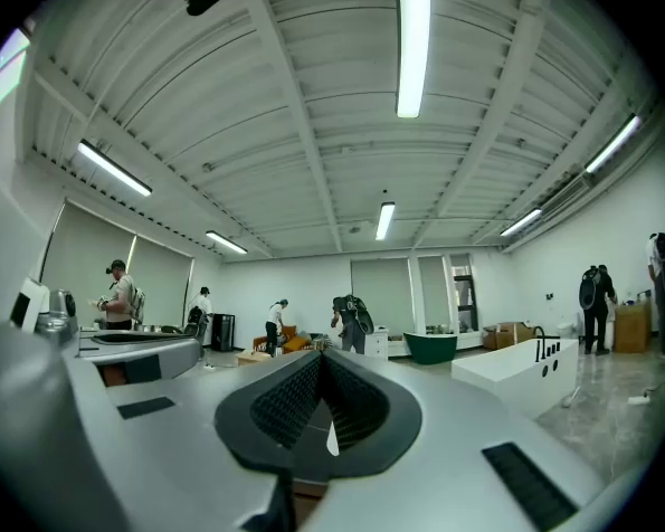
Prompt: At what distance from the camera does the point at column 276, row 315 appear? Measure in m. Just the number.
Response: 3.41

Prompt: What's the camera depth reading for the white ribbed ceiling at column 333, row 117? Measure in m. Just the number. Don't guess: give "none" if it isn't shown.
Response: 1.32

